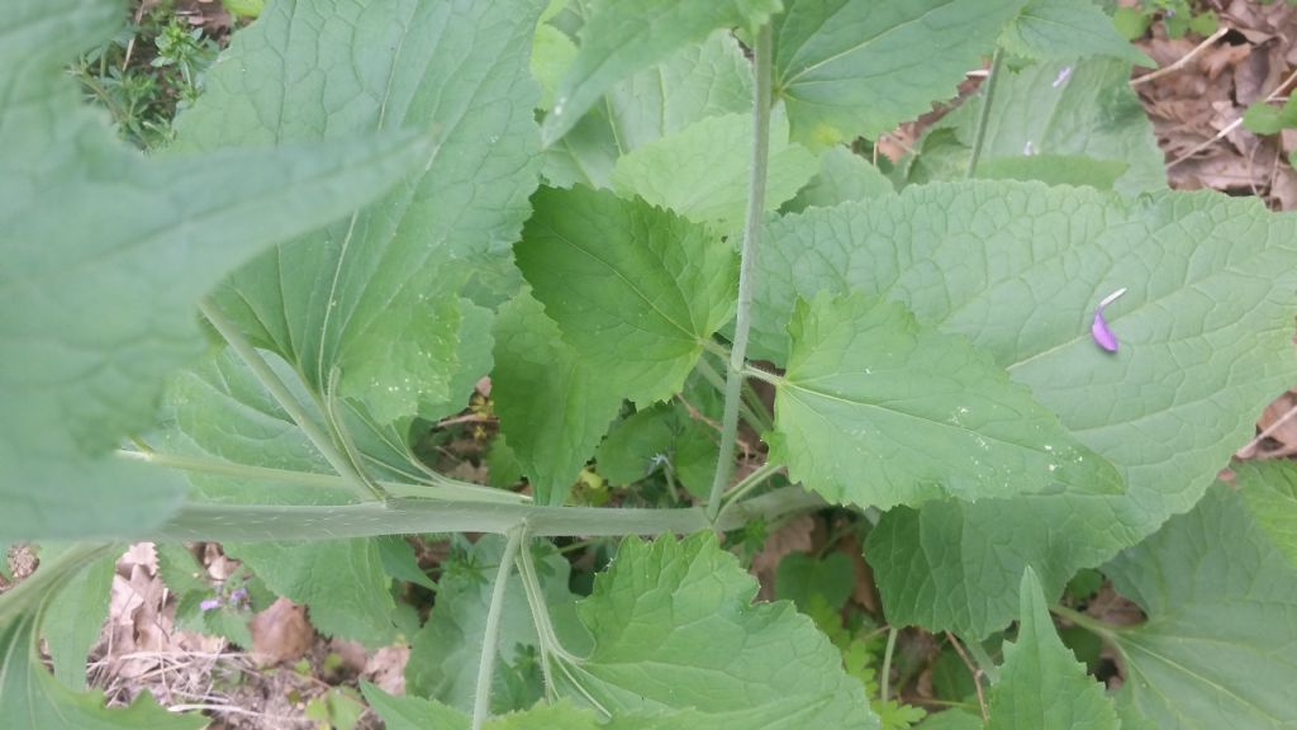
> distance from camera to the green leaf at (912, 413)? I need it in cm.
Roughly 32.9 cm from the viewpoint.
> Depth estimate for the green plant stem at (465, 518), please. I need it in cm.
About 36.3 cm from the camera.
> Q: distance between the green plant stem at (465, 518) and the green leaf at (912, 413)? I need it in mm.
~137 mm
